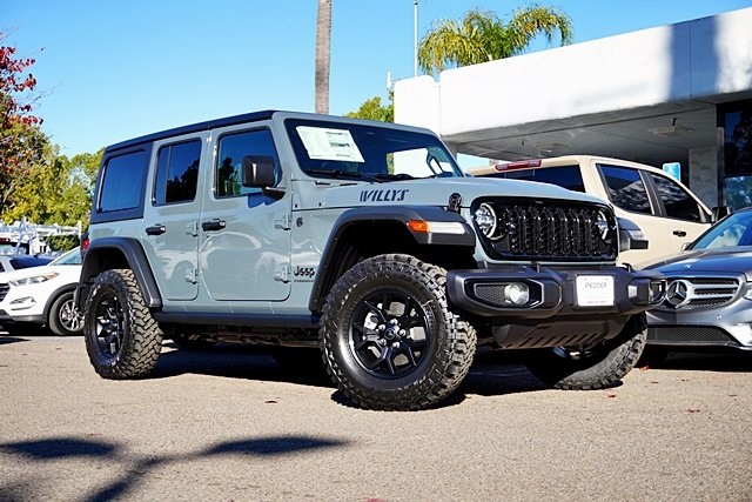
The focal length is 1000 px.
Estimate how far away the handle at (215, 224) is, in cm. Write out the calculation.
Opposite edges: (201, 226), (225, 223)
Actual size ≈ 16.4 cm
Apparent size = √((225 - 201)² + (226 - 223)²) = 24 px
Distance = focal length · actual size / apparent size = 1000 · 16.4 / 24 = 683.3 cm
